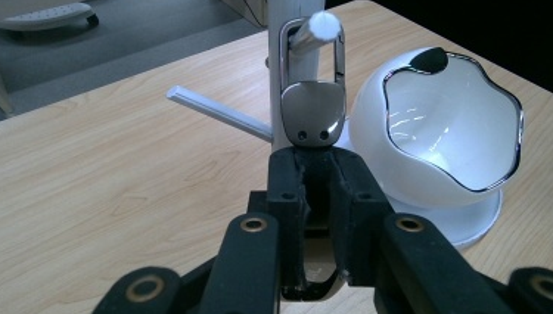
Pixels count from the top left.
[request] Which object, pixel column 366, row 90 or the metal clip located at column 313, row 96, has more distance to the camera? Answer in a sentence.
[reply] Pixel column 366, row 90 is more distant.
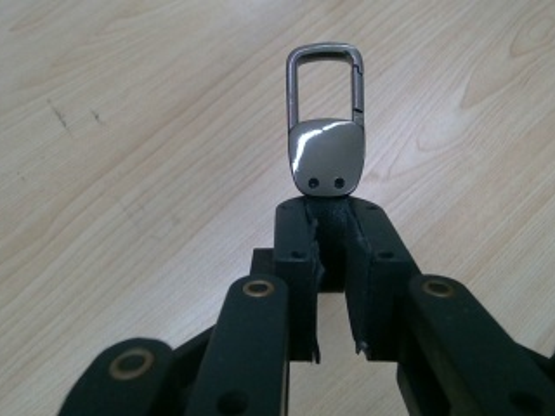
[request] Which object, the metal key clip located at column 326, row 156 or pixel column 219, row 28, has more distance to the camera? Answer in a sentence.
[reply] Pixel column 219, row 28 is more distant.
